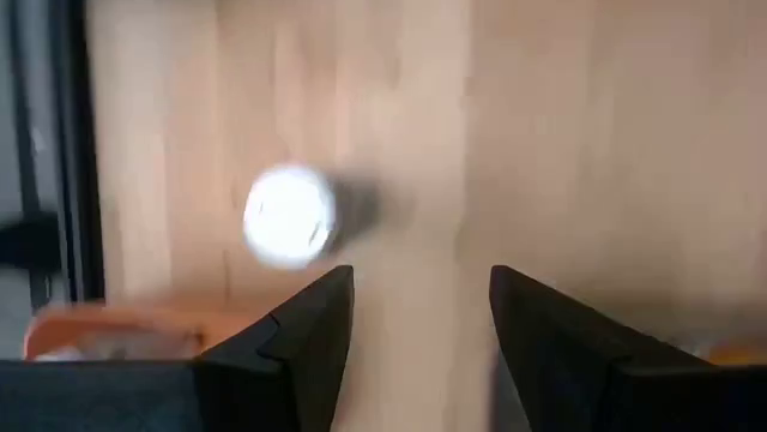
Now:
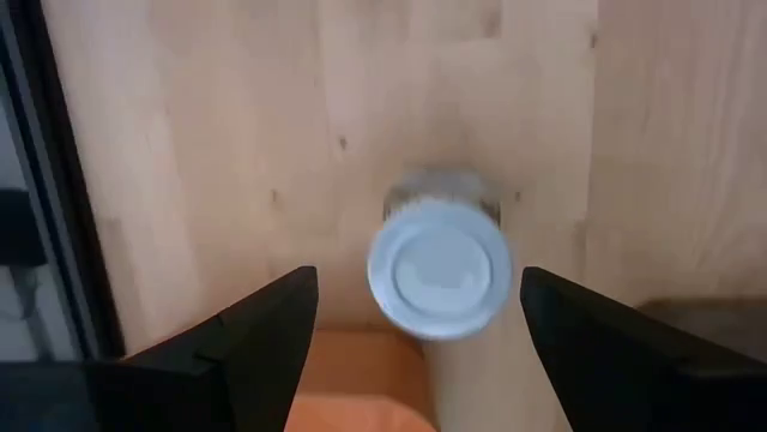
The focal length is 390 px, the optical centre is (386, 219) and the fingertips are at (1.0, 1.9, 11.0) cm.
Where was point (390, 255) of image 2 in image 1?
[258, 198]
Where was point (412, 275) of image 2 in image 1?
[264, 215]
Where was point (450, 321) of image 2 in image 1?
[289, 252]
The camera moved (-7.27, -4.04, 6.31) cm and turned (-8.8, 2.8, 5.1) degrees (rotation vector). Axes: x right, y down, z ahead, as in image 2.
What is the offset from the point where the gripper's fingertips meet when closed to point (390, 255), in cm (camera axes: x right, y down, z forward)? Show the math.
Same point in image 1: (258, 198)
Lens distortion: small
Corrected for the turn = (258, 198) rotated by (8.8, -2.8, -5.1) degrees = (230, 149)
Disparity in x = 230 − 390 = -160 px
Pixels from centre = 230 − 386 = -156 px
Depth = (focal length × move right − pixels from centre × move ahead) ÷ disparity = (390 × (-7.27) − (-156) × 6.31) ÷ (-160) = (-2835.3 − (-984.36)) ÷ (-160) = -1850.94 ÷ (-160) = 11.6 cm
Right of the camera = (x − centre x) × depth ÷ focal length = (390 − 386) × 11.6 ÷ 390 = 0.1 cm
Down from the camera = (y − centre y) × depth ÷ focal length = (255 − 219) × 11.6 ÷ 390 = 1.1 cm
From the fingertips = (right, down, depth) − fingertips = (0.1, 1.1, 11.6) − (1.0, 1.9, 11.0) = (-0.9, -0.8, 0.6) cm
Between the fingers? maybe
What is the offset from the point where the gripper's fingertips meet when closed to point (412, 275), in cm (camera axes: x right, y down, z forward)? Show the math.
Same point in image 1: (264, 215)
Lens distortion: small
Corrected for the turn = (264, 215) rotated by (8.8, -2.8, -5.1) degrees = (239, 166)
Disparity in x = 239 − 412 = -173 px
Pixels from centre = 239 − 386 = -147 px
Depth = (focal length × move right − pixels from centre × move ahead) ÷ disparity = (390 × (-7.27) − (-147) × 6.31) ÷ (-173) = (-2835.3 − (-927.57)) ÷ (-173) = -1907.73 ÷ (-173) = 11.0 cm
Right of the camera = (x − centre x) × depth ÷ focal length = (412 − 386) × 11.0 ÷ 390 = 0.7 cm
Down from the camera = (y − centre y) × depth ÷ focal length = (275 − 219) × 11.0 ÷ 390 = 1.6 cm
From the fingertips = (right, down, depth) − fingertips = (0.7, 1.6, 11.0) − (1.0, 1.9, 11.0) = (-0.3, -0.3, 0.0) cm
Between the fingers? yes
